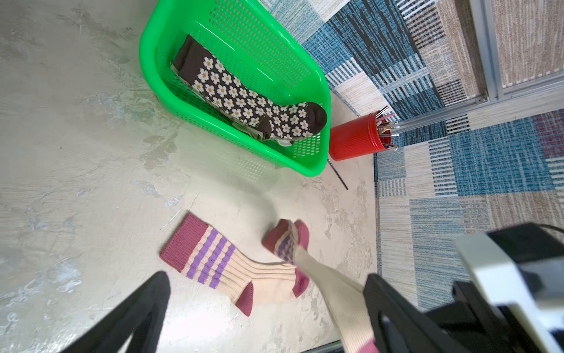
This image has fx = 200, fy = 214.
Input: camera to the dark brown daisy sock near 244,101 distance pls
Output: 38.5 centimetres.
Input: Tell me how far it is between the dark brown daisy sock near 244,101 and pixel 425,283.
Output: 79.7 centimetres.
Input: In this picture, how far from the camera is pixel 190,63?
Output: 32.3 centimetres.
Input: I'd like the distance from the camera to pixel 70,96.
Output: 25.5 centimetres.
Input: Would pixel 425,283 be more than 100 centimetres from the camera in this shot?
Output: No.
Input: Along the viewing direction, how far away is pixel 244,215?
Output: 38.7 centimetres.
